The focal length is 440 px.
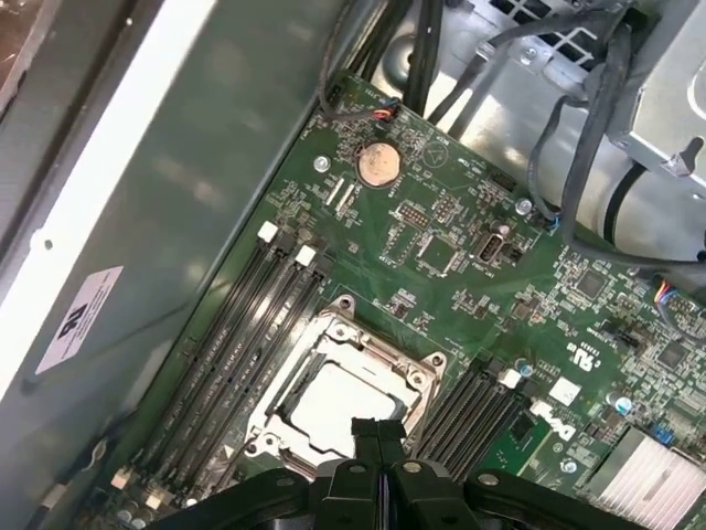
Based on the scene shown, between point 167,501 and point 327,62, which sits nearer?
point 327,62

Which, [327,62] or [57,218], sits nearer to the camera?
[57,218]

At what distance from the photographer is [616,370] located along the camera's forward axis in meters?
0.228

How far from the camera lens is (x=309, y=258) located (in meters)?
0.203

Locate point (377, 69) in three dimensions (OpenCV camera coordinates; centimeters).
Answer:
(1.3, -10.4, 22.5)

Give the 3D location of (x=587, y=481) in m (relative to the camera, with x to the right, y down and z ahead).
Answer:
(0.129, 0.116, 0.237)

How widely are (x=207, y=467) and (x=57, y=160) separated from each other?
0.212 m

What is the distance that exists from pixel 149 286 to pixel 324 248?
0.302 feet

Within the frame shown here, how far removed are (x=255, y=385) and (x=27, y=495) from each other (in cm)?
10.1

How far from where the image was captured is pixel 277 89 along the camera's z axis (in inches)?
5.93

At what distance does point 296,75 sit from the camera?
161 mm

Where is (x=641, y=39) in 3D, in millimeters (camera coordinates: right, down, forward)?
(97, -77, 145)

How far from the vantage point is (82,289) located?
104 mm

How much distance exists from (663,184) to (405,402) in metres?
0.177

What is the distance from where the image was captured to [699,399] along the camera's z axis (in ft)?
0.754

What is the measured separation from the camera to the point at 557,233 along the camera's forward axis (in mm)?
219

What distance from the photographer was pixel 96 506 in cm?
24.1

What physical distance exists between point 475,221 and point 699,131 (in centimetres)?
9.9

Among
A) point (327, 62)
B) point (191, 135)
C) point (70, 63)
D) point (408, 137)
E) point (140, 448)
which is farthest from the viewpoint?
point (140, 448)

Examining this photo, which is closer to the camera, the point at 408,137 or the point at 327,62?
the point at 327,62

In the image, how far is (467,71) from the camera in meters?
0.222

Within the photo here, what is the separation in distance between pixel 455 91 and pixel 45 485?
0.848 feet

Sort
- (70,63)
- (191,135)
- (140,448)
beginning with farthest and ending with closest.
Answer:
(140,448) → (191,135) → (70,63)
